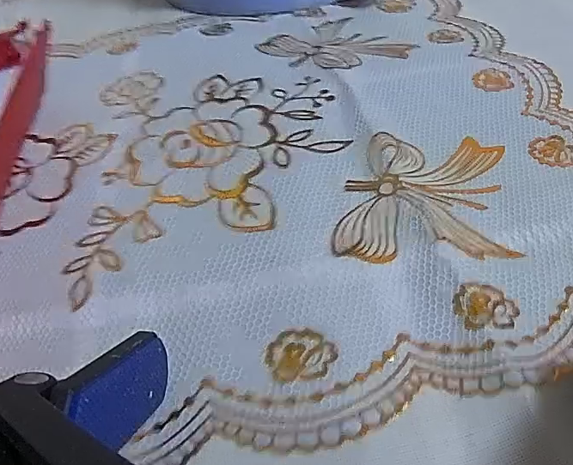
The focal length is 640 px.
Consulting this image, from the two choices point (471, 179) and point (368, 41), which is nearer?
point (471, 179)

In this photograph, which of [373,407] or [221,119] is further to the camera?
[221,119]

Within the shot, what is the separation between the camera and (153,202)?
0.721 feet

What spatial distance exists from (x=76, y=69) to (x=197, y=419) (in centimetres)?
22.3

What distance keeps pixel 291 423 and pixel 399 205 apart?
0.084m

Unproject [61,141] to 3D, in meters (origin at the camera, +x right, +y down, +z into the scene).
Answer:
(-0.096, -0.036, 0.258)

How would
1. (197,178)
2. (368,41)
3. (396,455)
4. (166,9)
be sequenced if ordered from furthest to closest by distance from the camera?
(166,9) → (368,41) → (197,178) → (396,455)

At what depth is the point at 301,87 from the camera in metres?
0.267

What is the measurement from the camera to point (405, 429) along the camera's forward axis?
143mm

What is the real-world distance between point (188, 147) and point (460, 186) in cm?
10.3

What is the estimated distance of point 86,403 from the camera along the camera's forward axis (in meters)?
0.100

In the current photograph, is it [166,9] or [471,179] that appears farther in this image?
[166,9]

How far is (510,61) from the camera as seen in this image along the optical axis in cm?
26.8

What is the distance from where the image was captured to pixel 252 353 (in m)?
0.166

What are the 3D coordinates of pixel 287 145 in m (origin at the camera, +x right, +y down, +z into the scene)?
(0.000, -0.032, 0.235)

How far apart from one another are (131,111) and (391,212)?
13.0 cm

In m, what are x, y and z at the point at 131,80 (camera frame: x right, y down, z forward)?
(-0.075, -0.071, 0.294)

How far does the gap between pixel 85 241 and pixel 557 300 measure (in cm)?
14.9

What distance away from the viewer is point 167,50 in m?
0.318

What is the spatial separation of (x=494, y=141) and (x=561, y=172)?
29 millimetres

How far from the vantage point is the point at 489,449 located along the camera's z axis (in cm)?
13.5

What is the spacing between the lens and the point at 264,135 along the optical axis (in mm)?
241

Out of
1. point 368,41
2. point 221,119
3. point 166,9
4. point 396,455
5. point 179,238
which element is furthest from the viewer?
point 166,9
